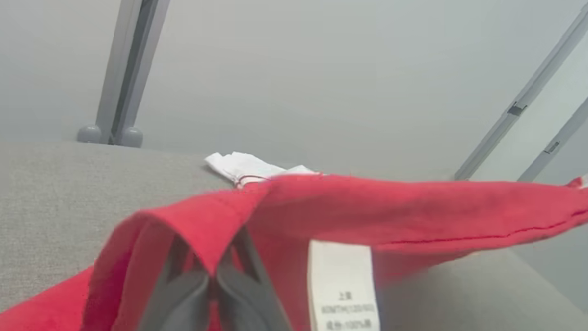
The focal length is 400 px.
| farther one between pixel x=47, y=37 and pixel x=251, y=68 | Pixel x=251, y=68. |
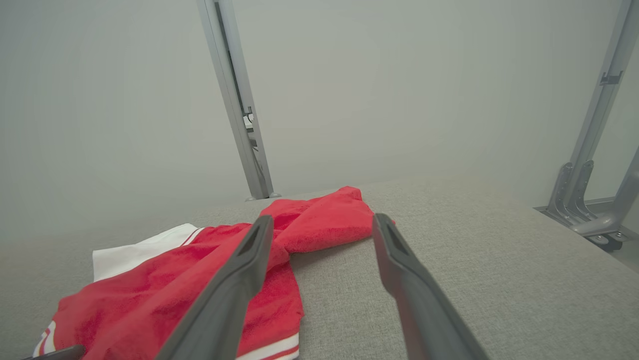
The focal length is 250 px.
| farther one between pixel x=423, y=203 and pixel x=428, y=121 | Pixel x=428, y=121. |
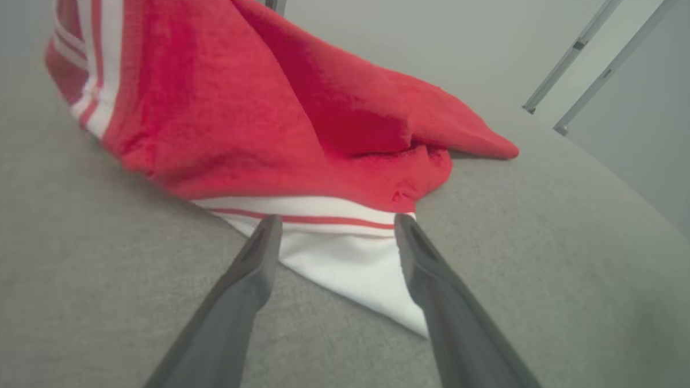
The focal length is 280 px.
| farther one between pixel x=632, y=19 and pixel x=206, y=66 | Pixel x=632, y=19. |
